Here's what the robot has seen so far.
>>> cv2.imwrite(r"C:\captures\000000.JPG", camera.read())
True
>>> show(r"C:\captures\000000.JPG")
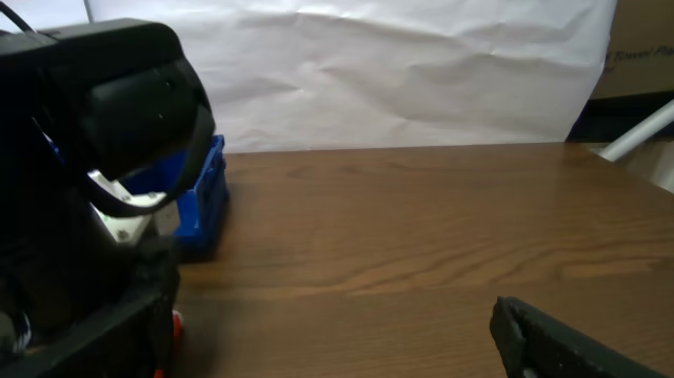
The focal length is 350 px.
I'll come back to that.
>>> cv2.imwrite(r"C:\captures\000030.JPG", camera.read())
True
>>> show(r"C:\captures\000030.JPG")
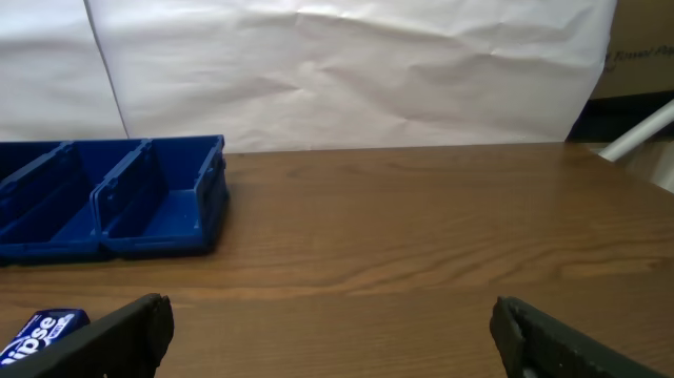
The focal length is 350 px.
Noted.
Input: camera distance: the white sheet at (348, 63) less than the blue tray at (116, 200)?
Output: Nope.
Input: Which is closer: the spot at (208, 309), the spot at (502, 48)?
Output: The spot at (208, 309).
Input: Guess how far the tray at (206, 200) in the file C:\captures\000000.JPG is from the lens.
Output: 0.366 metres.
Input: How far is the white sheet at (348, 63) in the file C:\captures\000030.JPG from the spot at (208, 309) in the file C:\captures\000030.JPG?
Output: 0.401 metres.
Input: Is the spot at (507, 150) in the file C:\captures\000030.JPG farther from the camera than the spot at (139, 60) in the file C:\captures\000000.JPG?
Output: Yep.
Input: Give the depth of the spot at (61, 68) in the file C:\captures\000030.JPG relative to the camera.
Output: 0.500 metres.
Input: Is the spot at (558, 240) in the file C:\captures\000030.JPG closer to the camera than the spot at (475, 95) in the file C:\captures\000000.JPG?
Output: Yep.
